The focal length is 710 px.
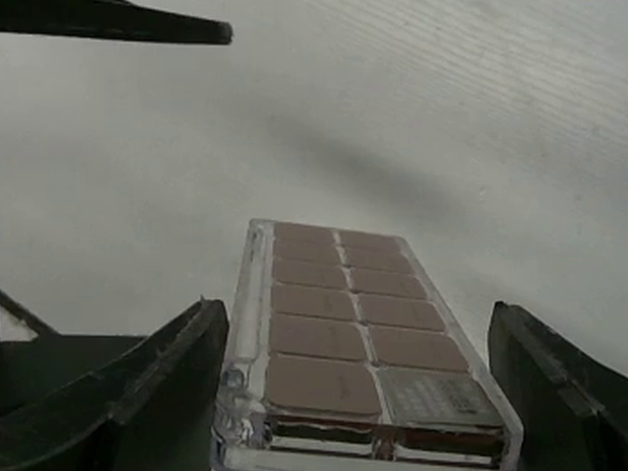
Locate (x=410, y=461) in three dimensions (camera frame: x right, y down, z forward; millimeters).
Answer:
(16, 37, 118)

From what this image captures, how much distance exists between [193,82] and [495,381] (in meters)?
0.341

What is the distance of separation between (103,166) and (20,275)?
0.099 meters

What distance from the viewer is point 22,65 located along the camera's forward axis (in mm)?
478

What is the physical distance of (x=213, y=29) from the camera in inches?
7.56

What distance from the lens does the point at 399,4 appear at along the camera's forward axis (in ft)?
1.253

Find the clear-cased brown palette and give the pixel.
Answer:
(365,378)

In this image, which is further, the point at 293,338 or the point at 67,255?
the point at 67,255

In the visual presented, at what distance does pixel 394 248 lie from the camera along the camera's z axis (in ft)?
0.696

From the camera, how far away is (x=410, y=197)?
0.387 metres

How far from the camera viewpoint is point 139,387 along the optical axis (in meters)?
0.096

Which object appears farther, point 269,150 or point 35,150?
point 35,150

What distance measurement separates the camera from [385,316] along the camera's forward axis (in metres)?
0.159

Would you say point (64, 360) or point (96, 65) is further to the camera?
point (96, 65)

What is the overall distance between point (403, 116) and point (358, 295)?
23.2cm

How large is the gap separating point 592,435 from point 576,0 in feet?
1.056

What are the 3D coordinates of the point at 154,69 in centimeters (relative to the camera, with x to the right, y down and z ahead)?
(-9.8, -10.2, 44.1)

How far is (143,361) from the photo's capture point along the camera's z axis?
0.348 ft
